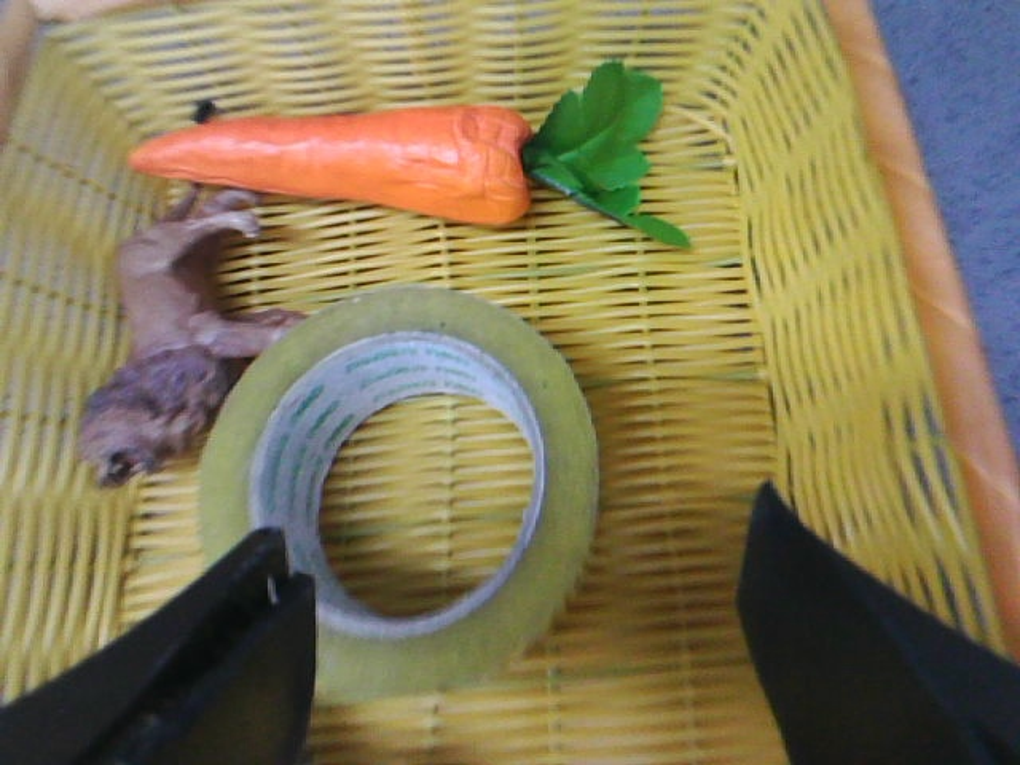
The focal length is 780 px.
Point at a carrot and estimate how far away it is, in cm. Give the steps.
Position in the image: (434, 160)
Edge pixels: (131, 164), (520, 164)
Size in pixels = 520 - 131 = 389 px
Actual size ≈ 13.6 cm
Depth = focal length * actual size / size in pixels = 780 * 13.6 / 389 = 27.3 cm
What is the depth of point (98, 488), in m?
0.26
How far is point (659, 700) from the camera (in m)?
0.23
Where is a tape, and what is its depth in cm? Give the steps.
Position in the image: (384, 346)
Edge pixels: (289, 335), (530, 642)
Size in pixels = sqrt((530 - 289)^2 + (642 - 335)^2) = 390 px
Actual size ≈ 11.3 cm
Depth = focal length * actual size / size in pixels = 780 * 11.3 / 390 = 22.6 cm
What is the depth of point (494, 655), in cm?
19.7
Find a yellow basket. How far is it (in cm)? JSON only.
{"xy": [799, 351], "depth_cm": 25.4}
